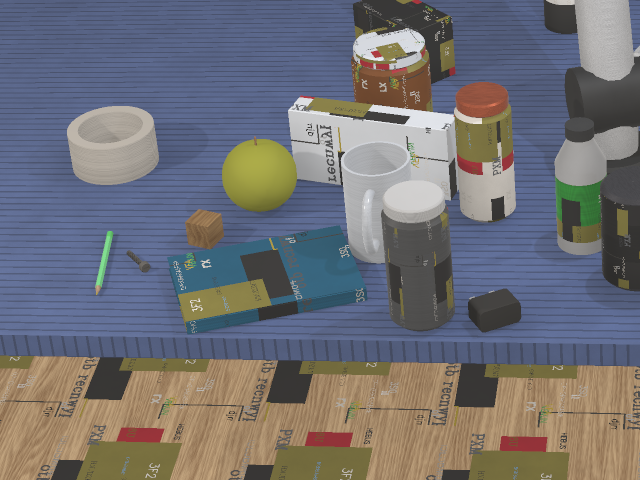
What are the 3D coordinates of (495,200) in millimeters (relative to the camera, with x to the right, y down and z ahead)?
(189, -42, 2380)

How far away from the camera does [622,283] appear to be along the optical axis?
2.259 m

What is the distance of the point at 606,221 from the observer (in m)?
2.237

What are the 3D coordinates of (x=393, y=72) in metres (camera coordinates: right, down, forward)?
(0.082, -0.187, 2.470)

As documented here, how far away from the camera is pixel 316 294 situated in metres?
2.283

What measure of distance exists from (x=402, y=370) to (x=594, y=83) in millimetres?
1437

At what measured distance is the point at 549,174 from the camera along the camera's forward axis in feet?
8.122

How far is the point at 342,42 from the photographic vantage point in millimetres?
2796

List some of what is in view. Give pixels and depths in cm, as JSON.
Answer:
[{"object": "jar", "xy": [418, 255], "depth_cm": 218.1}]

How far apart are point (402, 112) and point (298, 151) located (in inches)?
5.25

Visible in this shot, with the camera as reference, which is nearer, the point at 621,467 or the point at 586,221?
the point at 586,221

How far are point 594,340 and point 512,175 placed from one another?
0.261 meters

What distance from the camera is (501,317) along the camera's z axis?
7.293 ft

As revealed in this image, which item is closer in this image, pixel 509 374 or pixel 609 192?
pixel 609 192

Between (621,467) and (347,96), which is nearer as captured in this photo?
(347,96)

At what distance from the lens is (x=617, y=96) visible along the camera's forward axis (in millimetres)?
2374

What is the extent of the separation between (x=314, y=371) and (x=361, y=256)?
1.430 metres

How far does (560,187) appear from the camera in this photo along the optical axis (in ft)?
7.546
